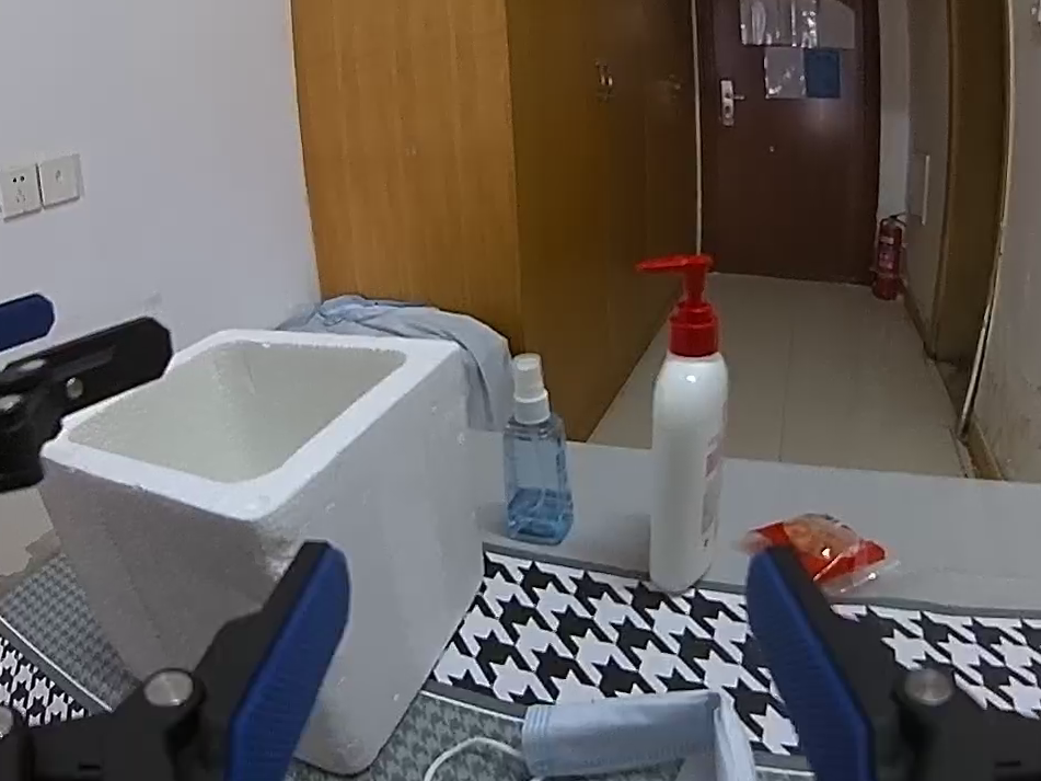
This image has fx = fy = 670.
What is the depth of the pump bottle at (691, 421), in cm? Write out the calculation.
Actual span ≈ 4.1 cm
Edge pixels: (652, 423), (726, 420)
Apparent span = √((726 − 652)² + (423 − 420)²) = 74 px
Distance from the camera = focal length × actual span / apparent span = 670 × 4.1 / 74 = 37.1 cm
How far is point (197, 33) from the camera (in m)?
1.173
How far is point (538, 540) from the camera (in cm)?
44.9
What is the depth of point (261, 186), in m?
1.457
